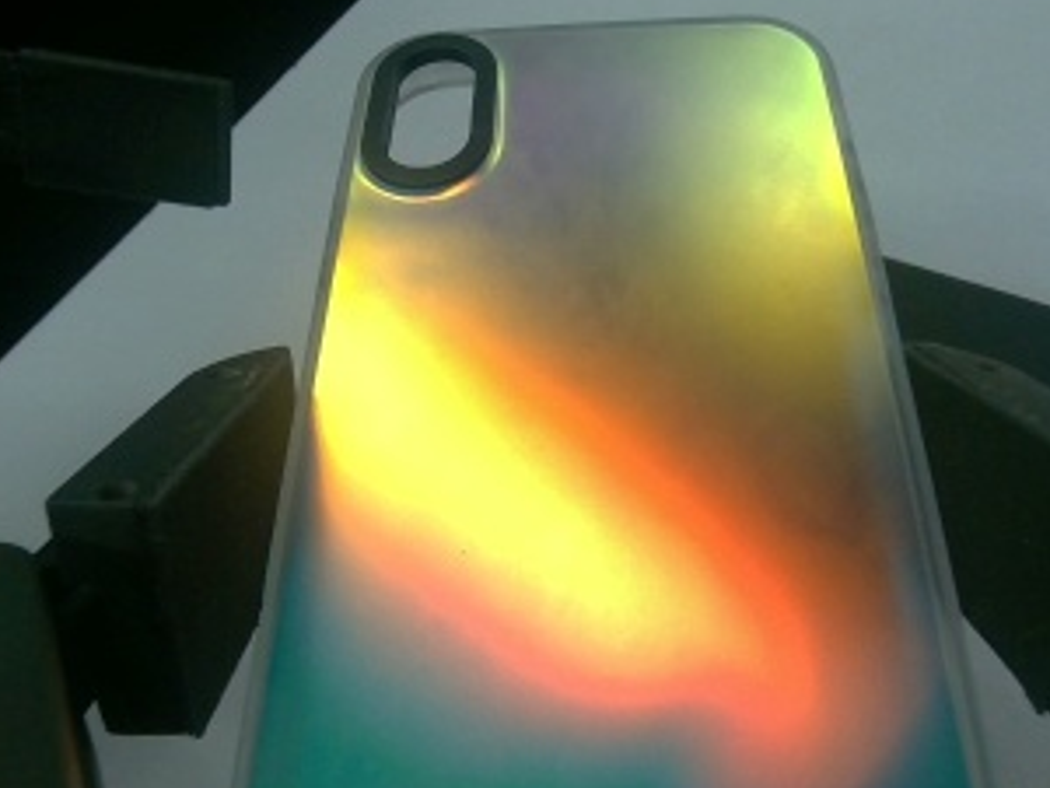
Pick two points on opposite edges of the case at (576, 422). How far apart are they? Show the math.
Real size ~ 6.4 cm
Edge pixels: (299, 422), (915, 422)
Size in the image = 915 - 299 = 616 px
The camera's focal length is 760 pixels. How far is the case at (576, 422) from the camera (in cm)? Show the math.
Distance from the camera = focal length * real size / size in the image = 760 * 6.4 / 616 = 7.9 cm
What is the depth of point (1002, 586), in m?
0.08
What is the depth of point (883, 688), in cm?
6.4
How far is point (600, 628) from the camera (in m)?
0.07
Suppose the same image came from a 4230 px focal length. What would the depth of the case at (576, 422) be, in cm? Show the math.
Distance from the camera = focal length * real size / size in the image = 4230 * 6.4 / 616 = 43.9 cm
